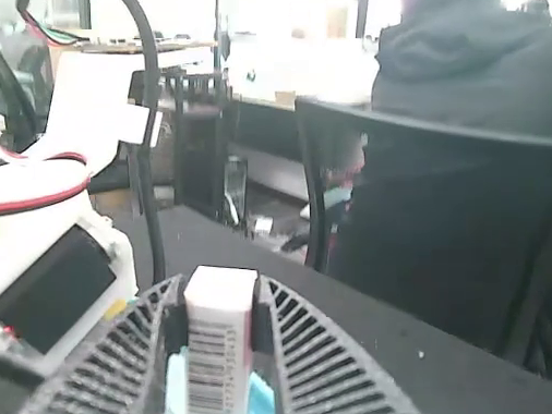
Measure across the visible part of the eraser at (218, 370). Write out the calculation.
Real size ≈ 1.6 cm
Edge pixels: (187, 368), (250, 372)
Size in the image = sqrt((250 - 187)^2 + (372 - 368)^2) = 63 px
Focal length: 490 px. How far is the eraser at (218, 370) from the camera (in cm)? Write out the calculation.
Depth = focal length * real size / size in the image = 490 * 1.6 / 63 = 12.4 cm
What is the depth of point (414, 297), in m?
0.736
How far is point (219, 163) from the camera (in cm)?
222.5
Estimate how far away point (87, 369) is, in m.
0.090
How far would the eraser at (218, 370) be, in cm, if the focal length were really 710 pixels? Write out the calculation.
Depth = focal length * real size / size in the image = 710 * 1.6 / 63 = 18.0 cm
